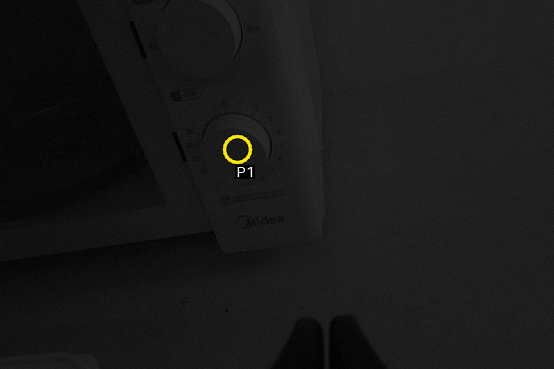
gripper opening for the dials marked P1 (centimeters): 4.3
